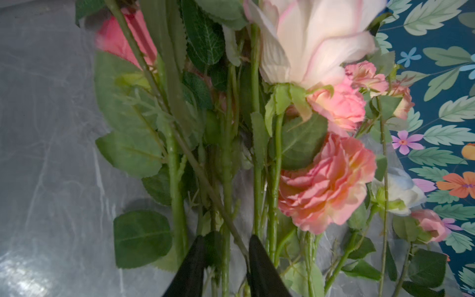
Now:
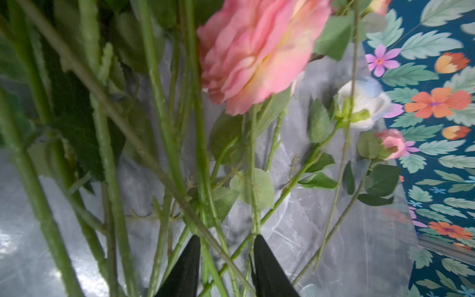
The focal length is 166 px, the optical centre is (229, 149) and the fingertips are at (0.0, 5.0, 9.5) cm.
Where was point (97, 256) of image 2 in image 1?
out of view
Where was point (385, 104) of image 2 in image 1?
[419, 197]
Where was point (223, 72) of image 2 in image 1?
[304, 210]
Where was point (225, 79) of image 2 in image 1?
[304, 214]
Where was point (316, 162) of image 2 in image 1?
[357, 249]
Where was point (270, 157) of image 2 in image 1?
[315, 245]
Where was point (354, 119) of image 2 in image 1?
[389, 207]
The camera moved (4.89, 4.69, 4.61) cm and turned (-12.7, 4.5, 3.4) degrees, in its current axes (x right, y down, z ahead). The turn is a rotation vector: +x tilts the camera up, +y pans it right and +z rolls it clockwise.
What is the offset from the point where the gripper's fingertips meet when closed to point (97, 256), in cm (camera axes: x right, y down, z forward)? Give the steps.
Match in image 1: out of view, so can't triangulate
Depth by eye ≈ 8.8 cm
Right of the camera ≈ -7.0 cm
Down from the camera ≈ 5.3 cm
Offset = (right, down, depth) − fingertips = (-7.0, 5.3, 8.8) − (0.0, 5.0, 9.5) = (-7.0, 0.3, -0.7) cm
Would closing now pinch that exact spot? no
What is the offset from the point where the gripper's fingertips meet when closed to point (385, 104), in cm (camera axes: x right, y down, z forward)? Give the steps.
Match in image 1: (419, 197)
Lens distortion: small, but non-square pixels can throw off triangulation
Depth by eye ≈ 21.3 cm
Right of the camera ≈ 20.1 cm
Down from the camera ≈ -5.5 cm
Offset = (right, down, depth) − fingertips = (20.1, -5.5, 21.3) − (0.0, 5.0, 9.5) = (20.1, -10.5, 11.8) cm
Would closing now pinch that exact spot? no
